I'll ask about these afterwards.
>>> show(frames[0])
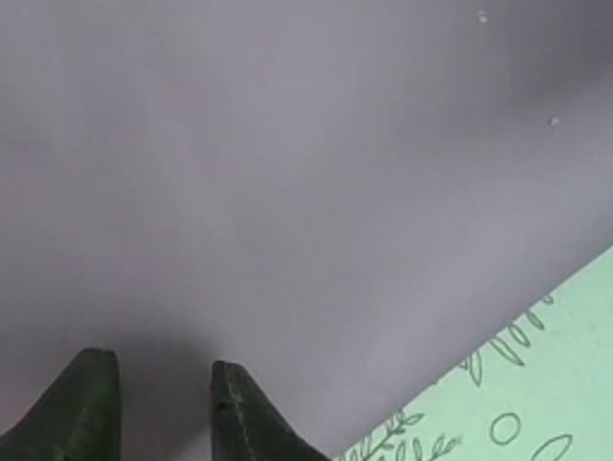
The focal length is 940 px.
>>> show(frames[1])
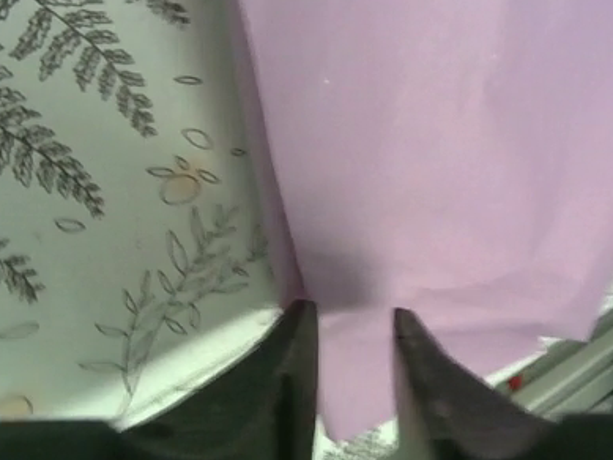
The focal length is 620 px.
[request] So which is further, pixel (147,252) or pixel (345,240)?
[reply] pixel (345,240)
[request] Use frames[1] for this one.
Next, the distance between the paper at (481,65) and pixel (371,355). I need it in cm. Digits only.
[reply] 8.9
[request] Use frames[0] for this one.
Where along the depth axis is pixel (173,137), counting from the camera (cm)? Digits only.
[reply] 15.3
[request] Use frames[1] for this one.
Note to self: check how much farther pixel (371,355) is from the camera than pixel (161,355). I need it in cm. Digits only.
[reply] 4.1
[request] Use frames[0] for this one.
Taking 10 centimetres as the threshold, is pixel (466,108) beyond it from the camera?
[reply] Yes
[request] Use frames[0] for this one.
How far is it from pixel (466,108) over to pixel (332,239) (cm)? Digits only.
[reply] 3.5
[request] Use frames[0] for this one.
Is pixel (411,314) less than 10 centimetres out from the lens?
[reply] No
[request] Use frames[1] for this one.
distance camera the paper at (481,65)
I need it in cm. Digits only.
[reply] 16.4
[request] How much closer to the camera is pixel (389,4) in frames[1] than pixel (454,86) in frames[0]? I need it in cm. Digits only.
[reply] 3.6
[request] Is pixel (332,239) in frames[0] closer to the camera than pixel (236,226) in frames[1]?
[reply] No
